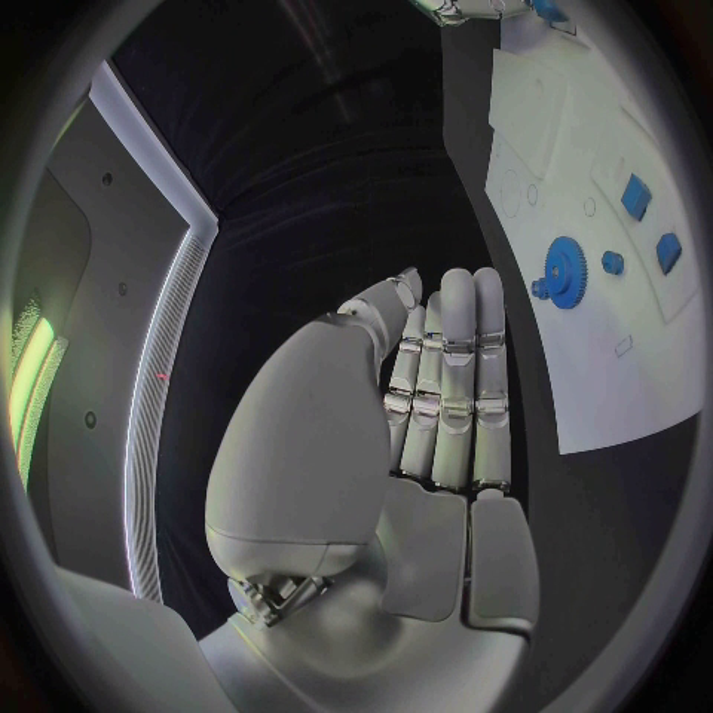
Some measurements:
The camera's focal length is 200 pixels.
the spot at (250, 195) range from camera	132.6 centimeters.
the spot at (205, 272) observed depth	124.8 centimeters.
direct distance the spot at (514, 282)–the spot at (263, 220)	141.4 centimeters.
